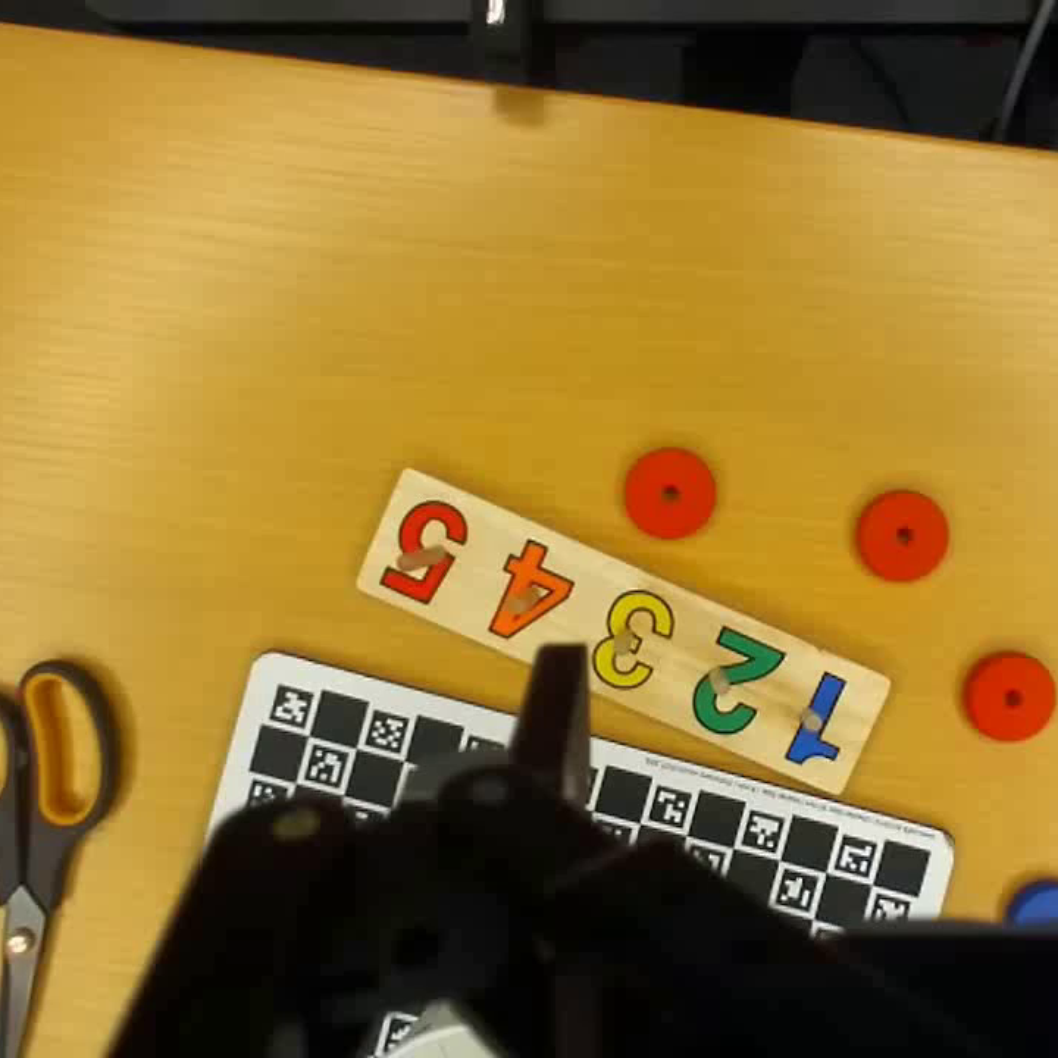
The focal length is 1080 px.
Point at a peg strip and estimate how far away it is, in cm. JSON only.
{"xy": [675, 660], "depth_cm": 43.9}
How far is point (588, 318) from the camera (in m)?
0.439
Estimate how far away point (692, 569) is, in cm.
44.5
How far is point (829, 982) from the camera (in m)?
0.080
